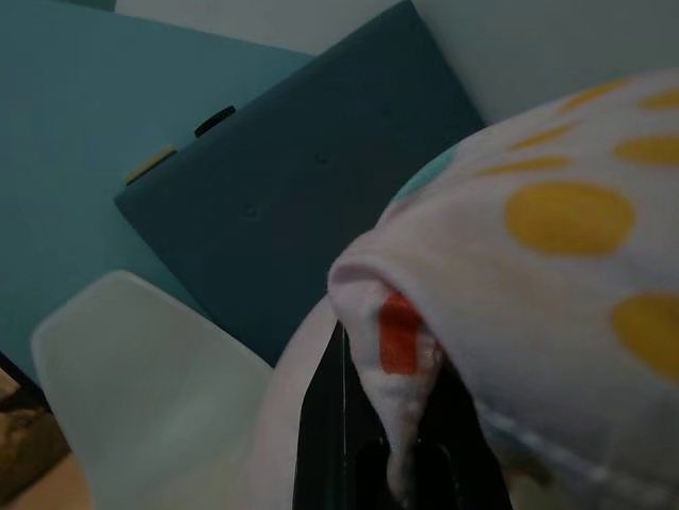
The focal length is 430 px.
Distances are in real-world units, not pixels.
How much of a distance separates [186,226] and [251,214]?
0.132 m

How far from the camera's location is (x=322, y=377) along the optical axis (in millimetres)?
74

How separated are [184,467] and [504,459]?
92.5 centimetres

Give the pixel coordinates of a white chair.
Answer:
(139,372)

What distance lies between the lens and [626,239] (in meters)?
0.064

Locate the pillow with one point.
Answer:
(511, 276)

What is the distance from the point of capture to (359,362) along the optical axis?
0.069m

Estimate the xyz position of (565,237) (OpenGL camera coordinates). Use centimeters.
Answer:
(3.5, 0.3, -6.6)

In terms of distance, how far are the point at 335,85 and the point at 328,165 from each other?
0.175 m

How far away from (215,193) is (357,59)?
1.416ft

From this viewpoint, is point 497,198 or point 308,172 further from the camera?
point 308,172

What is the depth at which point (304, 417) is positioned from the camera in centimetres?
7.0

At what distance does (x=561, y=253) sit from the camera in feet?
0.215

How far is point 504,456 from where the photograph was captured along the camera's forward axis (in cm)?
6.6

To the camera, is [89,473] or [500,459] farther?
[89,473]

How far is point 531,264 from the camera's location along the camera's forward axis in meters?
0.066

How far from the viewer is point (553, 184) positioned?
7.3cm

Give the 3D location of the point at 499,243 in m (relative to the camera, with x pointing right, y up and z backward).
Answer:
(0.026, 0.002, -0.069)
